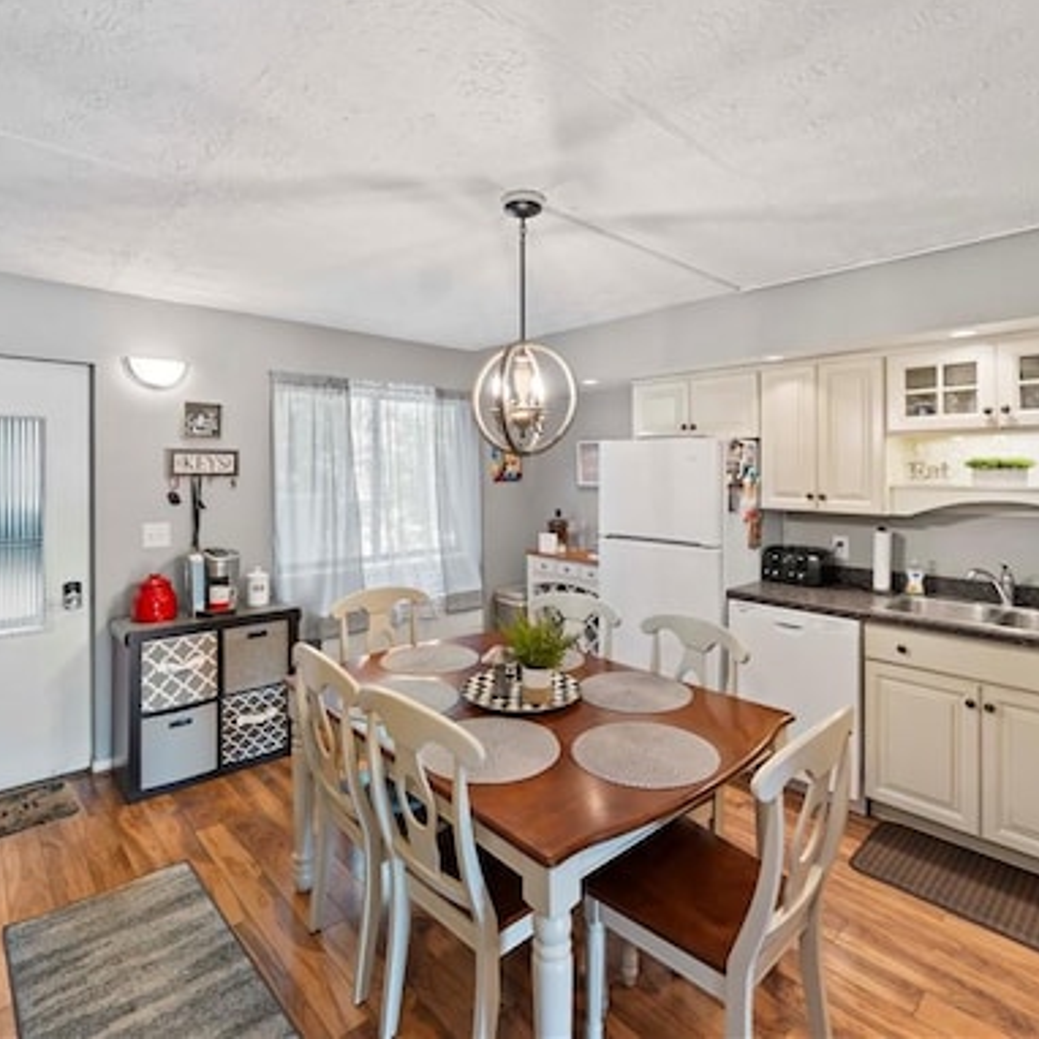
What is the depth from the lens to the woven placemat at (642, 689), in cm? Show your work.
Edges: (580, 684), (690, 701)
Actual size parallel to the image plane ≈ 38.3 cm
Size in the image = sqrt((690 - 580)^2 + (701 - 684)^2) = 111 px
Focal length ≈ 650 px
Depth = focal length * actual size / size in the image = 650 * 38.3 / 111 = 224.3 cm
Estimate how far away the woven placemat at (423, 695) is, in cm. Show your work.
Edges: (388, 676), (456, 707)
Actual size parallel to the image plane ≈ 25.2 cm
Size in the image = sqrt((456 - 388)^2 + (707 - 676)^2) = 75 px
Depth = focal length * actual size / size in the image = 650 * 25.2 / 75 = 218.4 cm
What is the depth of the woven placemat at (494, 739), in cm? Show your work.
Edges: (421, 751), (560, 750)
Actual size parallel to the image plane ≈ 38.3 cm
Size in the image = sqrt((560 - 421)^2 + (751 - 750)^2) = 139 px
Depth = focal length * actual size / size in the image = 650 * 38.3 / 139 = 179.1 cm
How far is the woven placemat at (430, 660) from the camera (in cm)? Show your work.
Edges: (382, 657), (479, 657)
Actual size parallel to the image plane ≈ 38.4 cm
Size in the image = 479 - 382 = 97 px
Depth = focal length * actual size / size in the image = 650 * 38.4 / 97 = 257.3 cm
